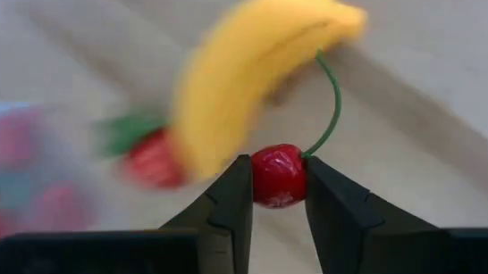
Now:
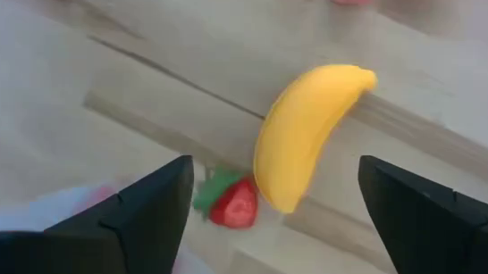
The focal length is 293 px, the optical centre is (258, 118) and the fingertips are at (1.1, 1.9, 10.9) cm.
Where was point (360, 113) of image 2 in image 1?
[336, 73]
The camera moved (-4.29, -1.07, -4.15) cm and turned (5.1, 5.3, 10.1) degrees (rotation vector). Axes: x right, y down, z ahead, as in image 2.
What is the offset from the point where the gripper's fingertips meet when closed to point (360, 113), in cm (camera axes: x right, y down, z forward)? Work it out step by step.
In image 1: (336, 73)
Lens distortion: small
Without the rotation = (336, 73) rotated by (-5.1, -5.3, -10.1) degrees = (301, 90)
Shift in x = 301 − 360 = -59 px
Pixels from centre = 301 − 258 = 43 px
Depth = (focal length × move right − pixels from centre × move ahead) ÷ shift = (293 × (-4.29) − 43 × (-4.15)) ÷ (-59) = (-1256.97 − (-178.45)) ÷ (-59) = -1078.52 ÷ (-59) = 18.3 cm
Right of the camera = (x − centre x) × depth ÷ focal length = (360 − 258) × 18.3 ÷ 293 = 6.4 cm
Down from the camera = (y − centre y) × depth ÷ focal length = (113 − 118) × 18.3 ÷ 293 = -0.3 cm
Offset = (right, down, depth) − fingertips = (6.4, -0.3, 18.3) − (1.1, 1.9, 10.9) = (5.3, -2.2, 7.4) cm
Is that point where the fingertips would close? no
